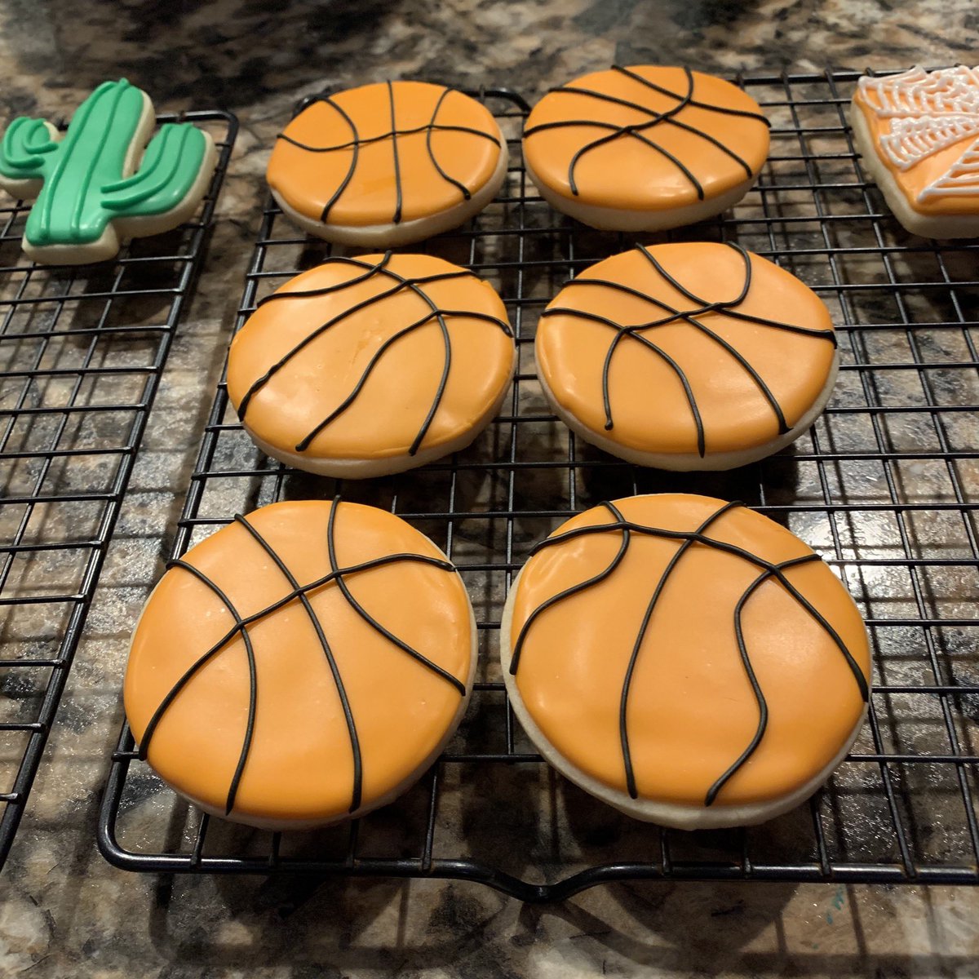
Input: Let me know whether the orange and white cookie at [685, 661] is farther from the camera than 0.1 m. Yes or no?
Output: yes
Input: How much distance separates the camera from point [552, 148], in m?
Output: 0.314 m
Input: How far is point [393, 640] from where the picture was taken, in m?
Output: 0.235 m
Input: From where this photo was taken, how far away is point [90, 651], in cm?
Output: 27.1 cm
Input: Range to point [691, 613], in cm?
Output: 23.5 cm
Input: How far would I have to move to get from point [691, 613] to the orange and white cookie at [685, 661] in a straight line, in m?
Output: 0.011 m
